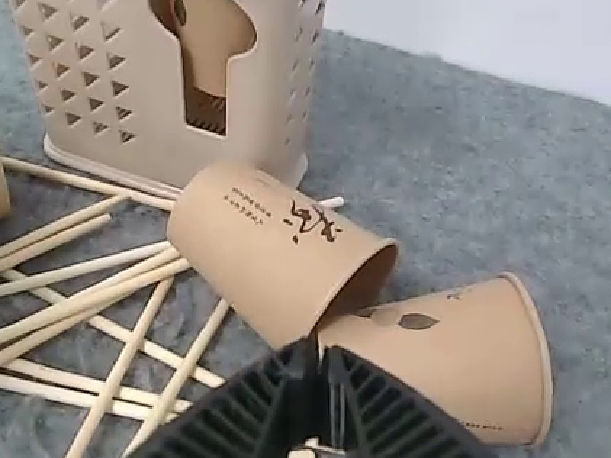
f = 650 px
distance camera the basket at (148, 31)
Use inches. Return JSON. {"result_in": 12.2}
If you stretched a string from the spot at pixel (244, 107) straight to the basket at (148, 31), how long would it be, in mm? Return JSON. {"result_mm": 55}
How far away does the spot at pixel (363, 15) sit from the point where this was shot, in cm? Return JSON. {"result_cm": 50.4}
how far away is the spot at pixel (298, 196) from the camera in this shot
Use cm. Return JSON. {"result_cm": 28.3}
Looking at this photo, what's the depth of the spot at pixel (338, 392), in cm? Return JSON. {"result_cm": 11.6}
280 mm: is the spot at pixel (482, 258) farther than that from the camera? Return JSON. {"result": true}
